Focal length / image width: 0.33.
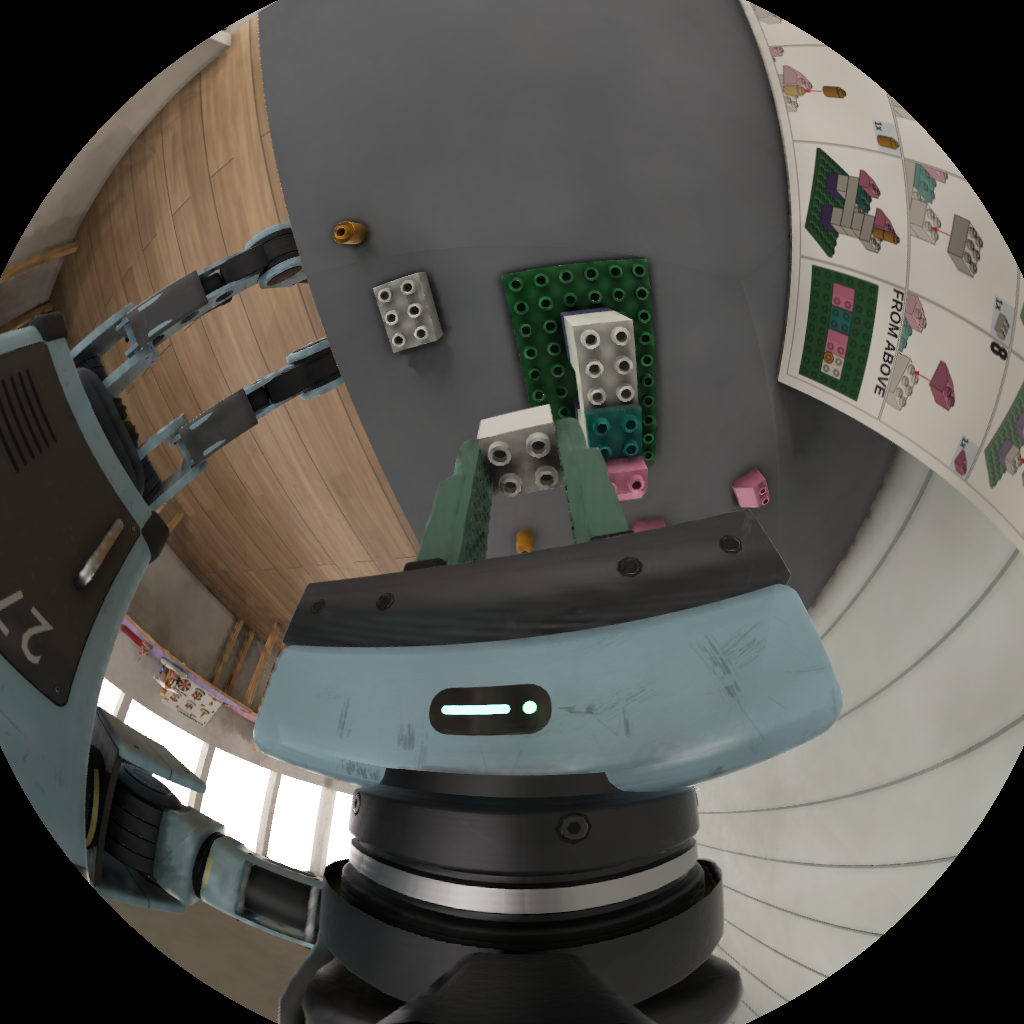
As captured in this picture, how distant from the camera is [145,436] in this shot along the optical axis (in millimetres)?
1001

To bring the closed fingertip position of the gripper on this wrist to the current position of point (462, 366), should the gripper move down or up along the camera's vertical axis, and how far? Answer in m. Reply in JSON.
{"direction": "up", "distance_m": 0.075}

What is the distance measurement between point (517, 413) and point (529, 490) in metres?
0.034

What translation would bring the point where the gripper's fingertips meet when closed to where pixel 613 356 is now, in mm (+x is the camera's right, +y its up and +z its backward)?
(48, 52, -9)

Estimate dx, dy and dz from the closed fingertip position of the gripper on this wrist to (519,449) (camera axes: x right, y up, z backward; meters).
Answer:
(-0.002, -0.003, 0.013)

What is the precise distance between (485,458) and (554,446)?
29 millimetres

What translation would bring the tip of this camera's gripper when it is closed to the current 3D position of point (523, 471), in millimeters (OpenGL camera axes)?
(0, -12, 6)

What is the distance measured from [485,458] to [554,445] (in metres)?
0.029

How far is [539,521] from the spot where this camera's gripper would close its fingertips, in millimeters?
176

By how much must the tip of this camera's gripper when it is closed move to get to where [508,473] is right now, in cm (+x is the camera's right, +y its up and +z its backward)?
(-0.6, -1.2, 0.5)

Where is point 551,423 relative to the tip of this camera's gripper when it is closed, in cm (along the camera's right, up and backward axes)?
(1.1, 0.6, 2.1)

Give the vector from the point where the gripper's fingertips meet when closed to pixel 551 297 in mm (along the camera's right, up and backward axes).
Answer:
(20, 109, -37)

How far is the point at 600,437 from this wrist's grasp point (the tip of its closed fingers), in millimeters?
58

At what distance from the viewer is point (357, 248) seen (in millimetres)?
164

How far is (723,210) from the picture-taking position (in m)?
0.133

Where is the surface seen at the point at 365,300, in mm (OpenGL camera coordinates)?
(-103, 148, -190)

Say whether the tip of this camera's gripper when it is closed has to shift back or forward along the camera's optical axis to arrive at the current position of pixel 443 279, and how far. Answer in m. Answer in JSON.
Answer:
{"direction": "forward", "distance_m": 0.034}

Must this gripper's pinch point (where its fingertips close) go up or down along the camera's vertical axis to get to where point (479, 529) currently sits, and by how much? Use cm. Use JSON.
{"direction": "down", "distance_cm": 3.5}

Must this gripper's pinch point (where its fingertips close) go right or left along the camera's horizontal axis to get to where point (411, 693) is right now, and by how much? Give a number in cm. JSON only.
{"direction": "left", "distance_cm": 2.2}

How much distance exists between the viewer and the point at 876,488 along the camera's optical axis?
271 mm
